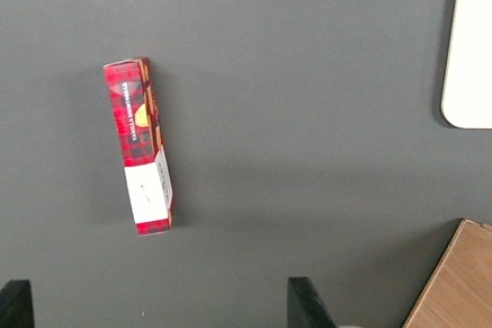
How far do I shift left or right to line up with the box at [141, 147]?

4.2 centimeters to the left.

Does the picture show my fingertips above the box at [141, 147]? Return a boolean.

False.

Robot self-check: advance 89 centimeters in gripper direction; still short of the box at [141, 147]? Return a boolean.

False

